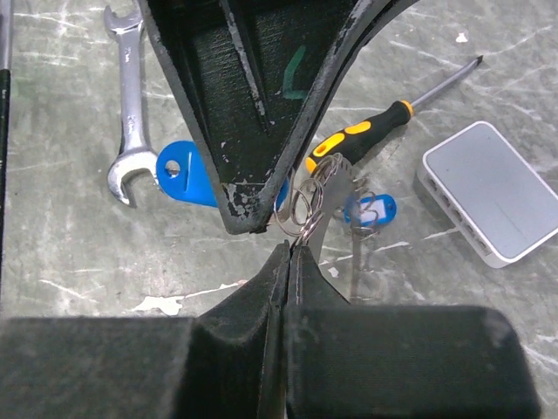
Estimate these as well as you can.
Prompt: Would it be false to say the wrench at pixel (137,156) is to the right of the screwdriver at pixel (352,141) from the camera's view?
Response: yes

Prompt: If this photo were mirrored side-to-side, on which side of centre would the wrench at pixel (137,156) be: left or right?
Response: right

